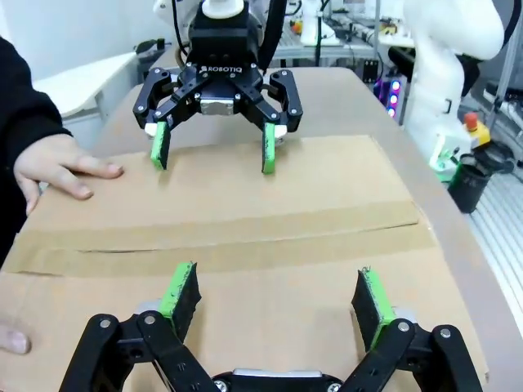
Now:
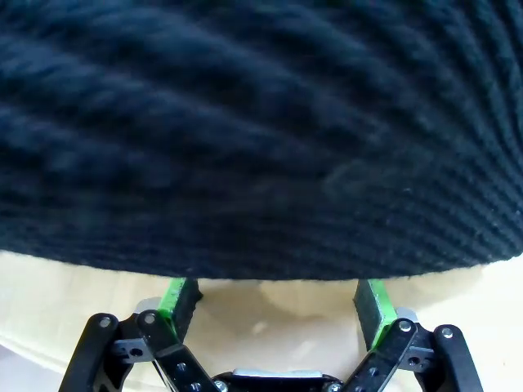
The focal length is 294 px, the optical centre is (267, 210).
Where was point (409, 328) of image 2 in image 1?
on the gripper
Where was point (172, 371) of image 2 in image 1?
on the gripper
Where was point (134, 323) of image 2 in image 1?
on the gripper
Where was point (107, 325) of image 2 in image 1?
on the gripper
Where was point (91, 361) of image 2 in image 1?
on the gripper
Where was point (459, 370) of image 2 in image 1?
on the gripper
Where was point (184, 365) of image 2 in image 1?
on the gripper
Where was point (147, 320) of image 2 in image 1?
on the gripper
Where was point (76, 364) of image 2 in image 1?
on the gripper
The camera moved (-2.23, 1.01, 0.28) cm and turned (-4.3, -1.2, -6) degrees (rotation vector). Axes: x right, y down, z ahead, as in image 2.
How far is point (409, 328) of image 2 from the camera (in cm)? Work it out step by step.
Match in image 1: it moves with the camera, so can't triangulate
Depth ≈ 10.9 cm
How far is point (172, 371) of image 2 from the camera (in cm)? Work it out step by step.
Match in image 1: it moves with the camera, so can't triangulate
Depth ≈ 9.1 cm
